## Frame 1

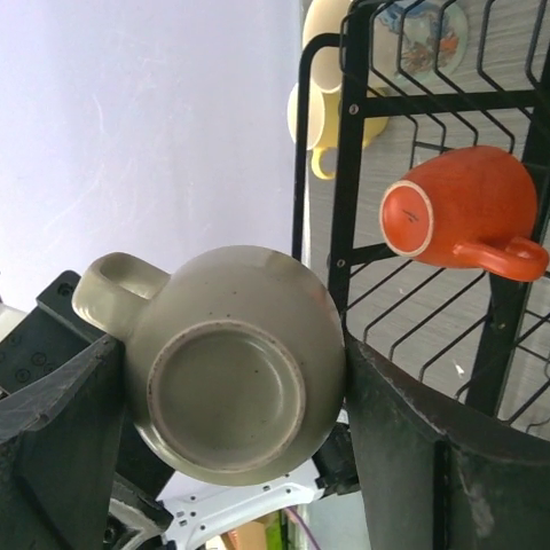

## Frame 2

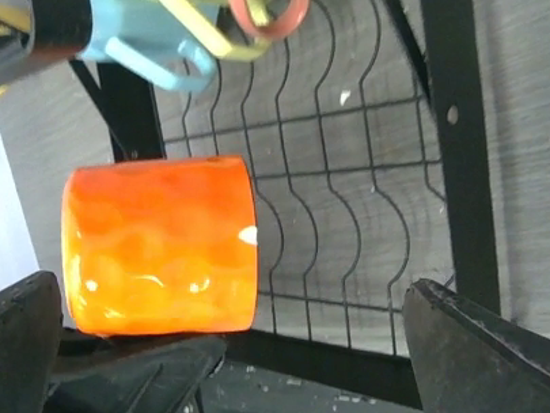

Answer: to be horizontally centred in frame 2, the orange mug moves right.
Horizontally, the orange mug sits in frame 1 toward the right.
